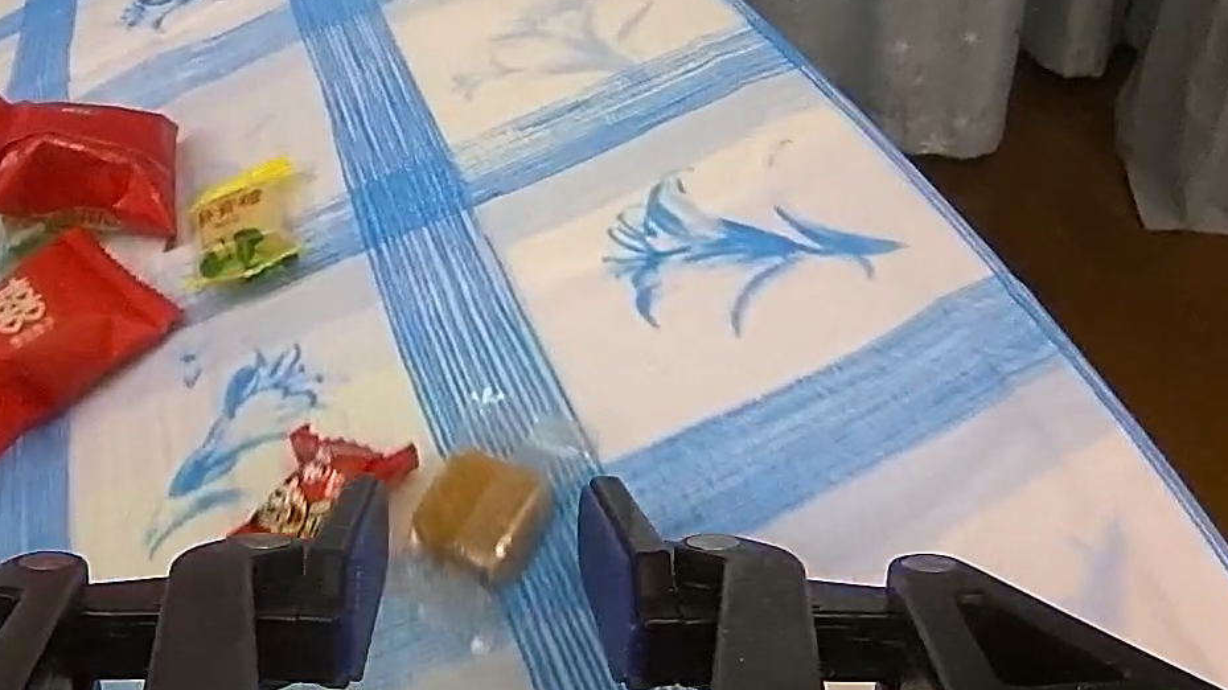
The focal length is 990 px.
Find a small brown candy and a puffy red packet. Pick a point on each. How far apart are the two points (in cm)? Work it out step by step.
Small brown candy: at (483, 513), depth ≈ 17.6 cm
Puffy red packet: at (76, 167), depth ≈ 25.9 cm
Difference in the image plane ≈ 13.4 cm
Depth difference = 25.9 − 17.6 = 8.3 cm
Total distance = √(difference in the image plane² + depth difference²) = √(13.4² + 8.3²) = 15.8 cm
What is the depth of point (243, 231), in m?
0.246
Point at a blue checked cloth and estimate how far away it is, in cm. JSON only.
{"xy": [747, 196], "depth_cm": 22.6}
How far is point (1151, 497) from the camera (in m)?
0.148
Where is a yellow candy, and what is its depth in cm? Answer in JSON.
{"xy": [245, 229], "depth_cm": 24.9}
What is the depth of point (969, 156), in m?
1.170
